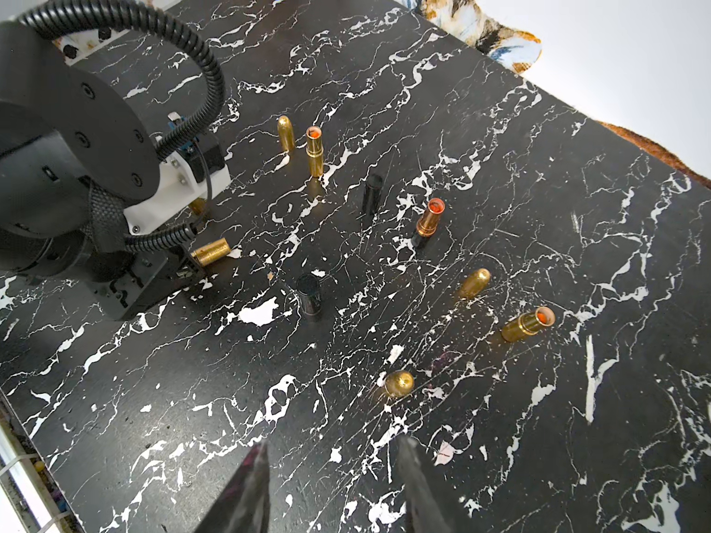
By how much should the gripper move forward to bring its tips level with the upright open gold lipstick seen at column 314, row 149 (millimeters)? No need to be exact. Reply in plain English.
To be level with the upright open gold lipstick seen at column 314, row 149, the gripper must still advance 311 millimeters.
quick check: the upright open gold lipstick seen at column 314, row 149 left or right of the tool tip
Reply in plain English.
With respect to the fingers, the upright open gold lipstick seen at column 314, row 149 is located on the left.
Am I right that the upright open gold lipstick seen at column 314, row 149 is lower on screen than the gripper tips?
No.
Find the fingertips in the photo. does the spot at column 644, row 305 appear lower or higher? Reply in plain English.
In the photo, the spot at column 644, row 305 appears higher than the fingertips.
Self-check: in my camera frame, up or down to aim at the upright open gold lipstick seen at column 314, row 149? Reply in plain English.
To point straight at the upright open gold lipstick seen at column 314, row 149, the robot's hand shifts in its camera picture up.
